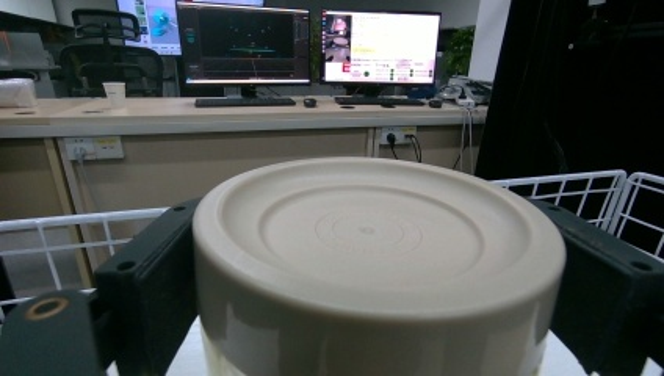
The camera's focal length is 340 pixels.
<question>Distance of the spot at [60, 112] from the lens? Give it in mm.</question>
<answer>1233 mm</answer>
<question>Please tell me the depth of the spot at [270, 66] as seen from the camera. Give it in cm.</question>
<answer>163.1 cm</answer>
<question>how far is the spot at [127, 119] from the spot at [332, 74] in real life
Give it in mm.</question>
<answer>950 mm</answer>
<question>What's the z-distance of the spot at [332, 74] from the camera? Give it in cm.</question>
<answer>171.0 cm</answer>
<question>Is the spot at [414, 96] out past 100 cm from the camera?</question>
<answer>Yes</answer>
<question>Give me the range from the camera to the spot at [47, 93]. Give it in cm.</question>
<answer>362.9 cm</answer>
